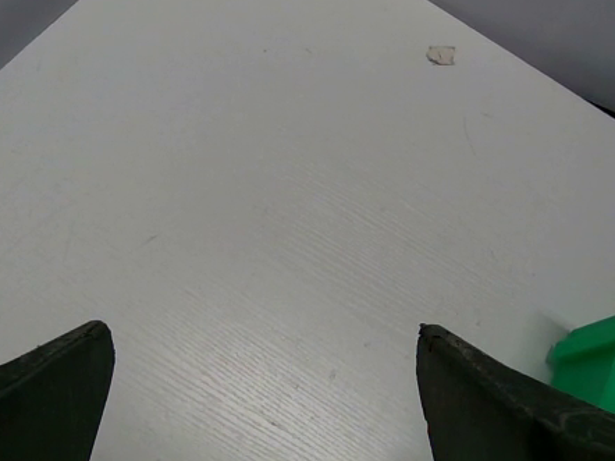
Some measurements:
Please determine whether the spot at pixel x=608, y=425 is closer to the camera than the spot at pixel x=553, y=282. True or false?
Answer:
true
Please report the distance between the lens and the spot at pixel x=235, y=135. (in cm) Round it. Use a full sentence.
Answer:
Measured from the camera, the spot at pixel x=235, y=135 is 43 centimeters away.
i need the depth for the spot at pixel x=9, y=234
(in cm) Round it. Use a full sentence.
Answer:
The spot at pixel x=9, y=234 has a depth from the camera of 35 centimeters.
